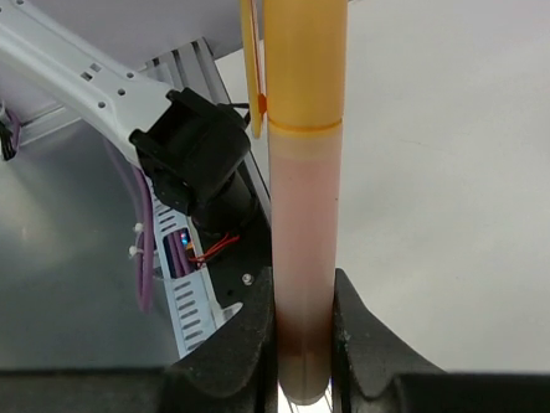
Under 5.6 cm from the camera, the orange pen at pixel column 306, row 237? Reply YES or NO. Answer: NO
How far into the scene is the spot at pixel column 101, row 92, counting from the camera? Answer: approx. 39.3 cm
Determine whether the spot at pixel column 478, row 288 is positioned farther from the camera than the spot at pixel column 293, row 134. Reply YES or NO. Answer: YES
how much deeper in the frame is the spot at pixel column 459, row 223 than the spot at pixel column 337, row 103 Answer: approx. 34.9 cm
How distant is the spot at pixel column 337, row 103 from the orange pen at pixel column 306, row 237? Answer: approx. 2.8 cm
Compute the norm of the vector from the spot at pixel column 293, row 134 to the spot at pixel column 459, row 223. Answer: approx. 38.7 cm
